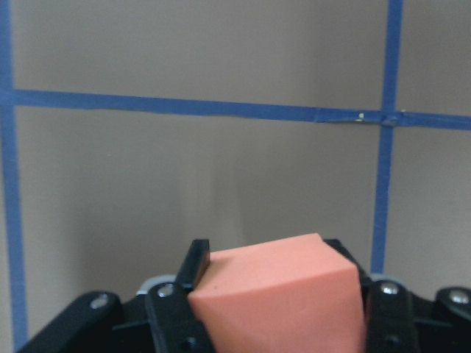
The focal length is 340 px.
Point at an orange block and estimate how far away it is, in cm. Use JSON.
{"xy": [285, 296], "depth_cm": 11.1}
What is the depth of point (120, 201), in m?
0.224
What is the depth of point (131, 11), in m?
0.213
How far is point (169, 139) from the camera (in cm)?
22.3
